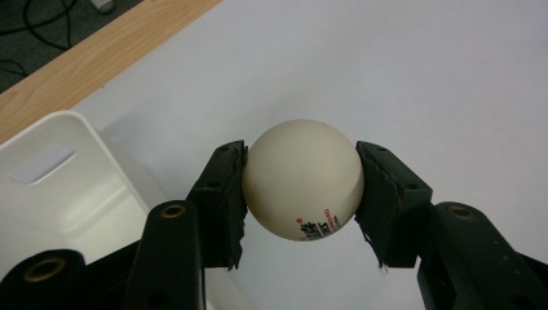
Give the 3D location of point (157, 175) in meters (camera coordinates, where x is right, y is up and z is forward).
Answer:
(-0.111, -0.019, 0.265)

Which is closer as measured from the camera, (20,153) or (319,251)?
(20,153)

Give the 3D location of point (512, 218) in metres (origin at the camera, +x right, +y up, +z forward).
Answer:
(0.207, -0.055, 0.242)

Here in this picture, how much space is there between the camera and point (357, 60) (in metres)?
0.30

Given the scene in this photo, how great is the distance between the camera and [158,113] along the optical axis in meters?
0.29

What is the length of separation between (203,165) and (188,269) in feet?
0.72

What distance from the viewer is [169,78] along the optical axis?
0.30m

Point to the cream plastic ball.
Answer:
(301, 178)

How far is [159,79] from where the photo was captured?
30.4 cm

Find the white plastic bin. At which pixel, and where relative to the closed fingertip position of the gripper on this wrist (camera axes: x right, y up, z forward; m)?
(61,187), offset (-0.184, -0.019, 0.115)

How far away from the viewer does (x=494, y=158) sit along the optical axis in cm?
26.0

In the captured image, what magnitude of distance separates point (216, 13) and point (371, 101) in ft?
0.68

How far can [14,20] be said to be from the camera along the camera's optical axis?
1.23 m

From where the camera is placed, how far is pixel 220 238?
7.7 centimetres

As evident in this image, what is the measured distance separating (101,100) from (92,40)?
0.373ft

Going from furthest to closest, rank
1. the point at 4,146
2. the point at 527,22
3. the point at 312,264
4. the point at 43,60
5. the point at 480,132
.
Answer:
the point at 43,60 > the point at 527,22 > the point at 480,132 > the point at 312,264 > the point at 4,146

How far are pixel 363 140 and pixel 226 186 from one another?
21.9 centimetres

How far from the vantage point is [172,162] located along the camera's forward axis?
0.27 meters

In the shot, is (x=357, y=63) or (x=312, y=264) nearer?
(x=312, y=264)
